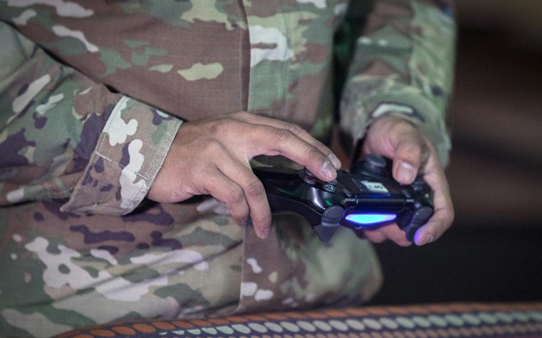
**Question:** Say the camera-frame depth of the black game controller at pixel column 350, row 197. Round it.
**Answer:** Looks like 28 inches.

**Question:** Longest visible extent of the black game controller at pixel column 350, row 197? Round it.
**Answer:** I'd put the black game controller at pixel column 350, row 197 at 6 inches.

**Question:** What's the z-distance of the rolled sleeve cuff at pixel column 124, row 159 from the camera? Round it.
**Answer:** Depth: 29 inches.

